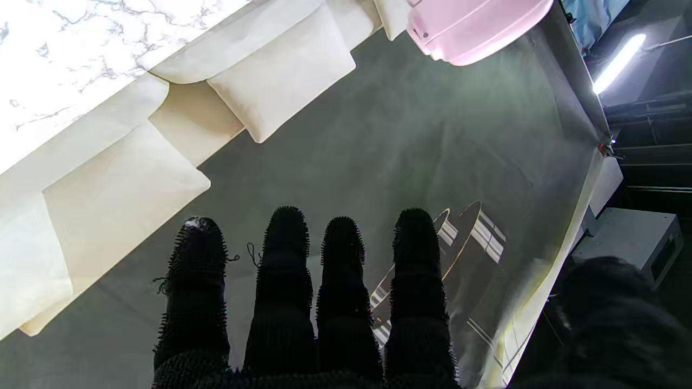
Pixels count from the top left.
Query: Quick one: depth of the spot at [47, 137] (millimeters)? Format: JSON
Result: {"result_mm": 337}
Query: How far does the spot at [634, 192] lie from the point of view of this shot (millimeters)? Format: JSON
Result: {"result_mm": 2404}
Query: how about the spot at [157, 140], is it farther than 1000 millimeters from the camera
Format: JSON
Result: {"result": false}
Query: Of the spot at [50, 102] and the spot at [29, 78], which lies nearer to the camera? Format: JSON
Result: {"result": "spot at [29, 78]"}
